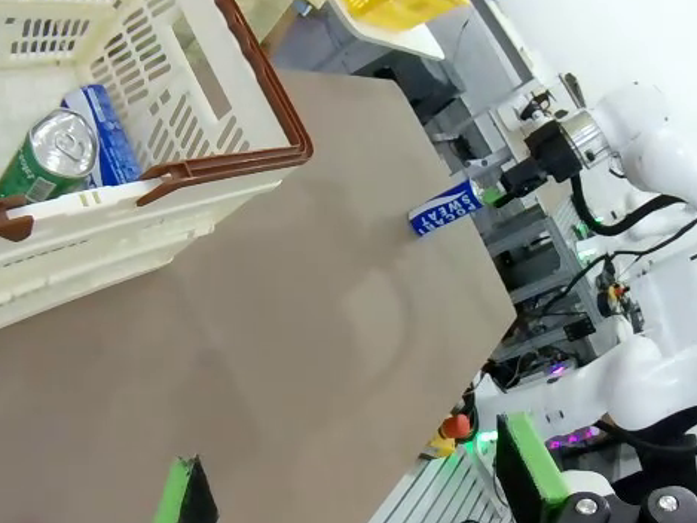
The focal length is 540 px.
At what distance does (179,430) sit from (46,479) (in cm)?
13.2

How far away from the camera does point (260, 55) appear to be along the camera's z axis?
1.305ft

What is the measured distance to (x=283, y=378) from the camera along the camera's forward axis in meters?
0.560

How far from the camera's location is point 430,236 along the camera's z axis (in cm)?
97.3

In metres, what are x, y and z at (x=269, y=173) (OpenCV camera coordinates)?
(-0.055, -0.062, 0.369)

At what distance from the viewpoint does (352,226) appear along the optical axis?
0.788m

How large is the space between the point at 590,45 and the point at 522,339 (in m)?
2.590

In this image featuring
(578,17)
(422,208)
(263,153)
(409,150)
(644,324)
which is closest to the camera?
(263,153)

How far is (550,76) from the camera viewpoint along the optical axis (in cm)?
418.7

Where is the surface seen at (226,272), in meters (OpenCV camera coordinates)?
(-0.130, 0.011, 0.561)

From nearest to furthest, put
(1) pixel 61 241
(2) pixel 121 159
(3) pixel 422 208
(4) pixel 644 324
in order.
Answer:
(1) pixel 61 241 → (2) pixel 121 159 → (3) pixel 422 208 → (4) pixel 644 324

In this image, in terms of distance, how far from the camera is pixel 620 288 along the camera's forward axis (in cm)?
273.6

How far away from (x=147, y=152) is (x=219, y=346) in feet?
0.658

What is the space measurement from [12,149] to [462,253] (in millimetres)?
846

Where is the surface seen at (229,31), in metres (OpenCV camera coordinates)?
(-0.094, -0.186, 0.399)

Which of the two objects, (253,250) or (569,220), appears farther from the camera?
(569,220)

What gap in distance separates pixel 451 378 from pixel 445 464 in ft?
0.713

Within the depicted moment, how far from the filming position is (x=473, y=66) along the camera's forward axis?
416.8cm

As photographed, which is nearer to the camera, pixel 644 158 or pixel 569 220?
pixel 644 158

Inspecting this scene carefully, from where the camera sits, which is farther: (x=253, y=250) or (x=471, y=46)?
(x=471, y=46)

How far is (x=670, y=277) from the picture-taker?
2.584 metres

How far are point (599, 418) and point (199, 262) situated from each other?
2.607 feet

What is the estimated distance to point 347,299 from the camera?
0.703 meters
